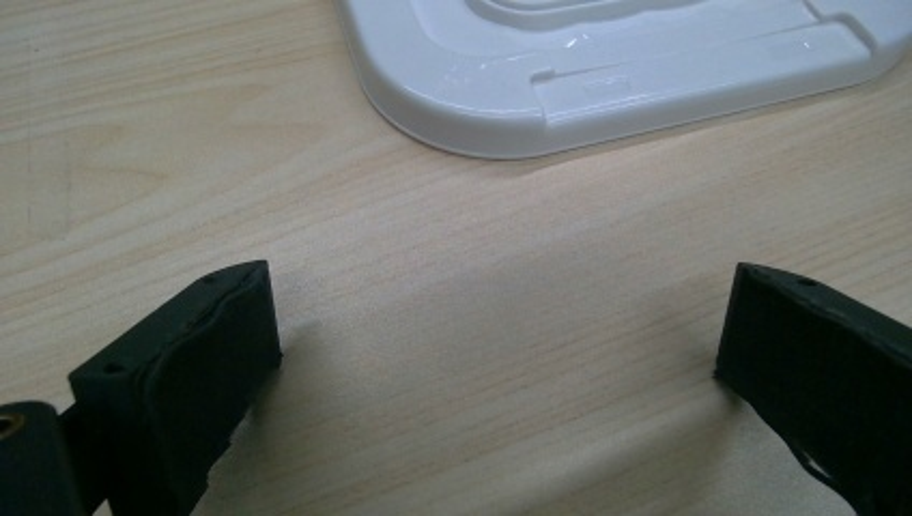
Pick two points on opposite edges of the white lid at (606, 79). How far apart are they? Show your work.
Actual size ≈ 14.1 cm
Opposite edges: (362, 79), (870, 79)
Size in the image = 870 − 362 = 508 px
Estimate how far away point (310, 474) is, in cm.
8.9
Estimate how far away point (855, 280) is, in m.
0.106
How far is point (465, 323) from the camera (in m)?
0.102
